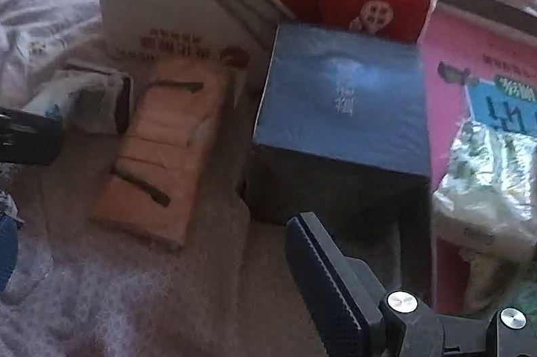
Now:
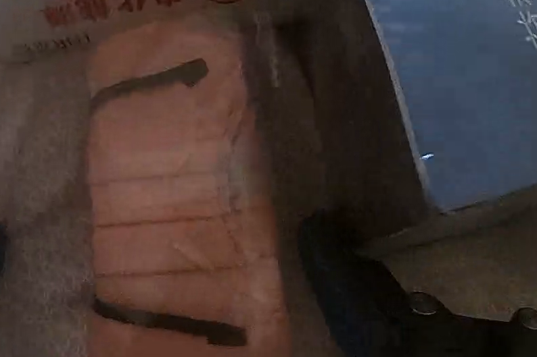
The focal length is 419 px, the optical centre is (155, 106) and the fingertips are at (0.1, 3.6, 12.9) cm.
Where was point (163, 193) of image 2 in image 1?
[161, 130]
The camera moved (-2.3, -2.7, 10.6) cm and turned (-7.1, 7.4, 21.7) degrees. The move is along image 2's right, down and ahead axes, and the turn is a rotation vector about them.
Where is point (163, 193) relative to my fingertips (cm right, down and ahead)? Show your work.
Match in image 1: (161, 130)
Lens distortion: small
Without the rotation = (161, 130) rotated by (7.1, -7.4, -21.7) degrees = (107, 85)
Shift in y = 85 - 193 = -108 px
Pixels from centre = 85 - 106 = -21 px
Depth = (focal length * move down - pixels from centre * move ahead) / shift = (419 * (-2.7) - (-21) * 10.6) / (-108) = (-1131.3 - (-222.6)) / (-108) = -908.7 / (-108) = 8.4 cm
Right of the camera = (x - centre x) * depth / focal length = (163 - 155) * 8.4 / 419 = 0.2 cm
Down from the camera = (y - centre y) * depth / focal length = (193 - 106) * 8.4 / 419 = 1.7 cm
From the fingertips = (right, down, depth) - fingertips = (0.2, 1.7, 8.4) - (0.1, 3.6, 12.9) = (0.1, -1.9, -4.5) cm
If I closed now, would that point be between the fingertips? no
